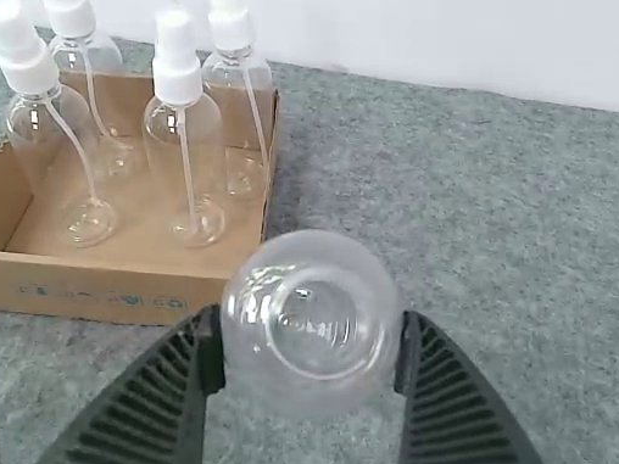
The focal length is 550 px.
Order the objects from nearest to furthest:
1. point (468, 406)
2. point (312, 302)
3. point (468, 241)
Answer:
point (468, 406), point (312, 302), point (468, 241)

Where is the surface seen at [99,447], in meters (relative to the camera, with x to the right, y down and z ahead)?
(-0.032, 0.033, 0.086)

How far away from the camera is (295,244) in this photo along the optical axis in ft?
0.44

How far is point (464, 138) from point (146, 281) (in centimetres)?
26.4

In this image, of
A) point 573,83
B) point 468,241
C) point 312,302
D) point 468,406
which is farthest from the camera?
point 573,83

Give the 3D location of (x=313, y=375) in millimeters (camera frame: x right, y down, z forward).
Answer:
(1, 32, 124)

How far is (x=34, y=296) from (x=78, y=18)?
147mm

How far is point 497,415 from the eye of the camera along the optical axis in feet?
0.30

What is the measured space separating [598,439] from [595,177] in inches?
7.74

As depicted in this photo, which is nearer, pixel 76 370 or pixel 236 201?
pixel 76 370

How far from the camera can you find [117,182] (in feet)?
1.21

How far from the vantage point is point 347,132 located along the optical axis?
16.36 inches

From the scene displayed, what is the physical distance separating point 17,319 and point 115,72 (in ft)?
0.51

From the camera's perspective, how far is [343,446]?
10.62 inches

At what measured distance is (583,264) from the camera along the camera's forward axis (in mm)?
345

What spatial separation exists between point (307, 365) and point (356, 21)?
374 millimetres

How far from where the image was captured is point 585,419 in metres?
0.28

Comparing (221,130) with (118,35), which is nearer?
(221,130)

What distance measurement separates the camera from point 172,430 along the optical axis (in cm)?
9.4

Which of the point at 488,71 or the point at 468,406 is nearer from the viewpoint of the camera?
the point at 468,406

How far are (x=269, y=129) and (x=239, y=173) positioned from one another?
4.5 centimetres

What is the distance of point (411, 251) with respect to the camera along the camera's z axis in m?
0.34

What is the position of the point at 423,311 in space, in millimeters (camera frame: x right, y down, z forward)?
(66, 46, 317)
